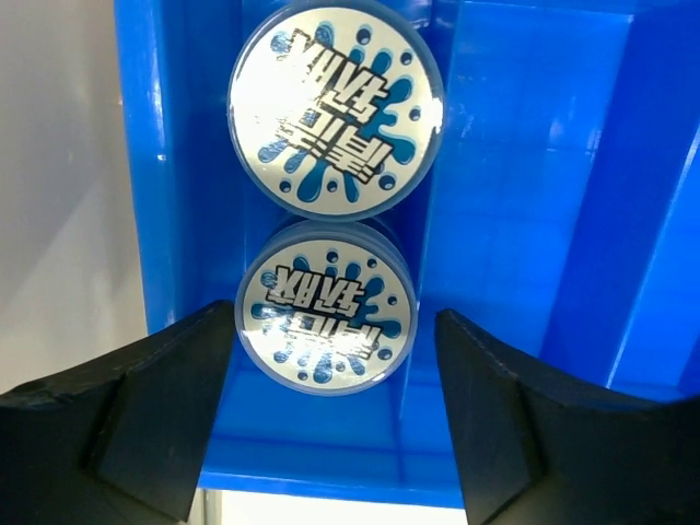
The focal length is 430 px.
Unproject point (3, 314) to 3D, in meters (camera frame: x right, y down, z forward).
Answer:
(-0.186, 0.026, 0.229)

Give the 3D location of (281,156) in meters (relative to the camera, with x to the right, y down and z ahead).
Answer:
(-0.020, -0.033, 0.129)

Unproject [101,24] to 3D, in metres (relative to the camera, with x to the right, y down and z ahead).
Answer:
(-0.103, -0.100, 0.175)

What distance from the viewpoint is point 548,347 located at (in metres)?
0.23

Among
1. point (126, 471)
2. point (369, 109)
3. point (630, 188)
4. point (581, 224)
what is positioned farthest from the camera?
point (581, 224)

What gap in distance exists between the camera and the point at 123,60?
11.4 cm

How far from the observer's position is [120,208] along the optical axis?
20.4 cm

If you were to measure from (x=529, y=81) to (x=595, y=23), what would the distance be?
32 mm

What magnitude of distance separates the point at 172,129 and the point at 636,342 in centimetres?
24.6

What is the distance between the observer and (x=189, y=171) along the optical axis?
0.454 ft

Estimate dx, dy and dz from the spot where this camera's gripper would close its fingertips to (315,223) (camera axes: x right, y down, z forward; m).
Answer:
(-0.005, -0.031, -0.007)

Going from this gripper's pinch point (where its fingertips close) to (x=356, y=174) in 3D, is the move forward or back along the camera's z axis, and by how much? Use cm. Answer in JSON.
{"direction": "back", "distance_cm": 1.9}

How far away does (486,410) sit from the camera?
0.307 ft

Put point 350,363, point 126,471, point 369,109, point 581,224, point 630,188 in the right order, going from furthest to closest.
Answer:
point 581,224
point 630,188
point 350,363
point 369,109
point 126,471

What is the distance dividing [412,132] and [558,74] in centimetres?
10.2

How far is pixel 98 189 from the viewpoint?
20.0cm

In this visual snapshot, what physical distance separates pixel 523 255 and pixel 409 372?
8.5cm

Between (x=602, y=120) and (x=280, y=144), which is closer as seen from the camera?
(x=280, y=144)

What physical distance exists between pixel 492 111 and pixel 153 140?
141 mm

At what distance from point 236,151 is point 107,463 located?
0.09 meters

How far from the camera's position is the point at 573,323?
0.21 metres

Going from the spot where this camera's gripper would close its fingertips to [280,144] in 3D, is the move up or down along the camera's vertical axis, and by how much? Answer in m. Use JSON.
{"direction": "up", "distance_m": 0.053}

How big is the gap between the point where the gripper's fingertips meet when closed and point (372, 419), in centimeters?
7.3

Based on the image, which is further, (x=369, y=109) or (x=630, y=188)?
(x=630, y=188)

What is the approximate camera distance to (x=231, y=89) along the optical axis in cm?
12.2

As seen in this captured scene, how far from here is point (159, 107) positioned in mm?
119
